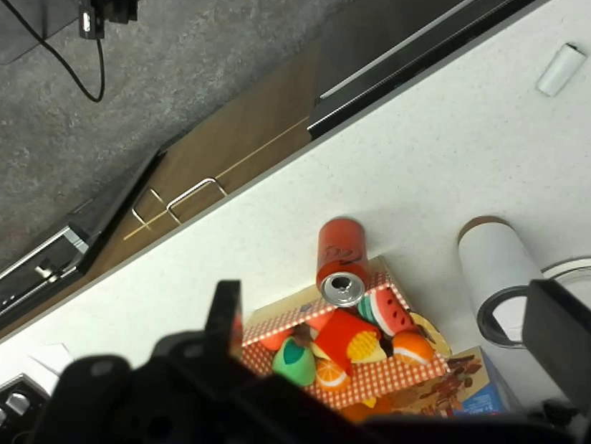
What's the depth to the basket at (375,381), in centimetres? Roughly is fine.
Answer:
78 centimetres.
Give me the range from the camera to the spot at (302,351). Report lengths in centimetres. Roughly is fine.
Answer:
79 centimetres.
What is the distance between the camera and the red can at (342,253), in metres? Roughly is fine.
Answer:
0.68 metres.
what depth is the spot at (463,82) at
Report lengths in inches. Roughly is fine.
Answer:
25 inches.
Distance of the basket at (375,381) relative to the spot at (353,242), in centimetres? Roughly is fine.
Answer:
23 centimetres.
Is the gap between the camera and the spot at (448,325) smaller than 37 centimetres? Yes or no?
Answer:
No.
